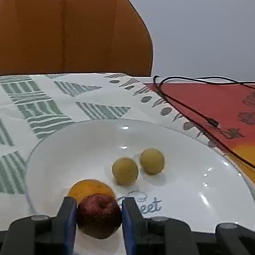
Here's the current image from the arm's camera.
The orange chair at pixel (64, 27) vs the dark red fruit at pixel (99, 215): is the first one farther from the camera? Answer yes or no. Yes.
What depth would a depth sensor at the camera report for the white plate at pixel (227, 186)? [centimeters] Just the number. 30.3
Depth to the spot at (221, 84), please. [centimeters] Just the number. 69.5
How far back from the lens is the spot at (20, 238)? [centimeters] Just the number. 8.4
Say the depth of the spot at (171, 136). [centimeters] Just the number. 35.4
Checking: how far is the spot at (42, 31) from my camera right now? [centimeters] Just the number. 73.1
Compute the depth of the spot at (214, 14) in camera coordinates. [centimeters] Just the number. 102.9
